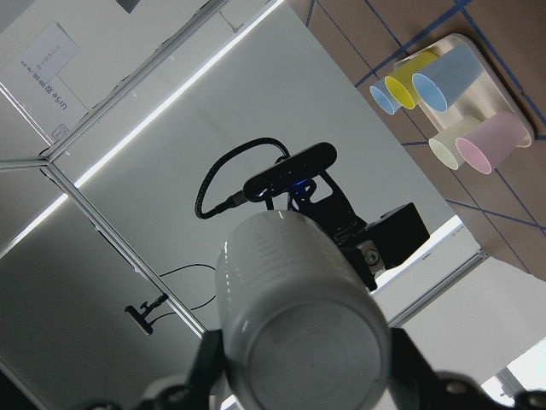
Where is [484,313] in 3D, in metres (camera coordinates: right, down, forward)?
(1.334, 0.688, 2.525)

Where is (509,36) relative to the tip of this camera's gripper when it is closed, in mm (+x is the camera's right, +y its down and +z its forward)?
(291, -275, 349)

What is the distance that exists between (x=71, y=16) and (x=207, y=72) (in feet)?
2.802

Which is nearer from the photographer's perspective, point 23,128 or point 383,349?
point 383,349

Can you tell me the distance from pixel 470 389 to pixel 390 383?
0.156 feet

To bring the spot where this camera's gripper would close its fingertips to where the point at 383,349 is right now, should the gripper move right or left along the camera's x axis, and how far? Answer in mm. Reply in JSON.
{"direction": "right", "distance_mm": 25}

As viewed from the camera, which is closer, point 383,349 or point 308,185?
point 383,349

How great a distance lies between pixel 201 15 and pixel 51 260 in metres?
1.921

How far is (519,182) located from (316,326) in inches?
31.55

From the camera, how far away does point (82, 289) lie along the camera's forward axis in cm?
247.5

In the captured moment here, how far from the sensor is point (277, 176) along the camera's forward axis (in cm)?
32.6

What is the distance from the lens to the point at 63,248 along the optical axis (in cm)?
243.5

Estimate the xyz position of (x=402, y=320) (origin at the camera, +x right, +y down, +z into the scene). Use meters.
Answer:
(0.467, 0.424, 1.456)

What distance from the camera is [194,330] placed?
54.16 inches

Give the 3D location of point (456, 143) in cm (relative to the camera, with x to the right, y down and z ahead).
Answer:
(30.5, -10.4, 66.4)

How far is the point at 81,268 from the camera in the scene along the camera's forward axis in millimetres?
2456

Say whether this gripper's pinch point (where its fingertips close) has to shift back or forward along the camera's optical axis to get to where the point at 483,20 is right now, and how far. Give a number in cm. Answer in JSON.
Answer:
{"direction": "forward", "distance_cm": 37.1}

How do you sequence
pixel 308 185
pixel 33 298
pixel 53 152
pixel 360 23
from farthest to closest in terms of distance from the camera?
pixel 33 298 > pixel 53 152 > pixel 360 23 > pixel 308 185

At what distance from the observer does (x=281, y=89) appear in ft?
7.890

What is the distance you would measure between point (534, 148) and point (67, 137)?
1.254 m

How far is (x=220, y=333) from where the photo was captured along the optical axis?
0.151 metres

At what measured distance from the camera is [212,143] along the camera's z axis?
2439mm

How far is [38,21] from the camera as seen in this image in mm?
2317

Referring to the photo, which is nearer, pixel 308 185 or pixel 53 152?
pixel 308 185

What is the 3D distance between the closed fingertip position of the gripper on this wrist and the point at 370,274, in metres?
0.120

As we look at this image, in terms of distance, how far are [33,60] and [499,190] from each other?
2.563m

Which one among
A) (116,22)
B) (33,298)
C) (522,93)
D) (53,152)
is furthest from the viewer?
(33,298)
